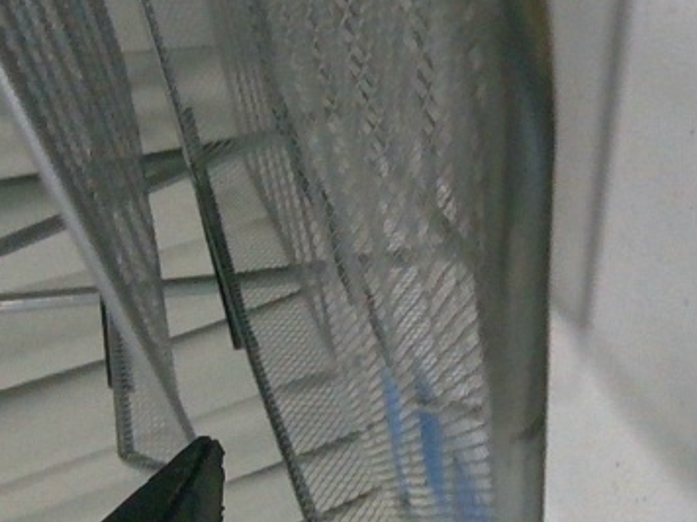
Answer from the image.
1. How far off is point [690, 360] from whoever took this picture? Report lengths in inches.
9.5 inches
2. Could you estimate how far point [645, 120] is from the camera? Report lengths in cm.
23.0 centimetres
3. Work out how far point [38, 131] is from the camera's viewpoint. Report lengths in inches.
6.4 inches
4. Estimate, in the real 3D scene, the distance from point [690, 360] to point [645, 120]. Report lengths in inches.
3.1 inches
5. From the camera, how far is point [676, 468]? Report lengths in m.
0.271 metres
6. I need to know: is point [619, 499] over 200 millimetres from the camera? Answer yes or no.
yes
